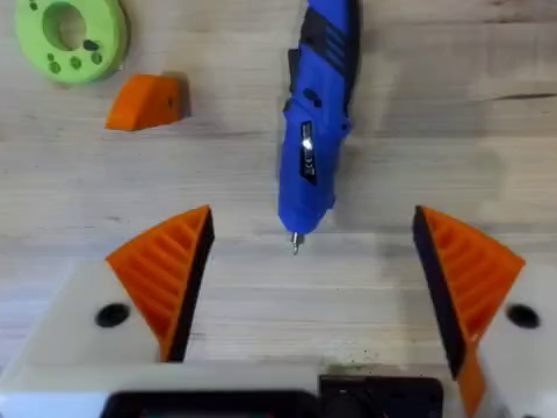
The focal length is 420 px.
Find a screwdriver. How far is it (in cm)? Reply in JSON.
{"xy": [313, 116], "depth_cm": 33.1}
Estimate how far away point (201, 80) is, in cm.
36.9
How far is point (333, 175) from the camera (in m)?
0.35
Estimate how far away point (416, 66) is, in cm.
35.5
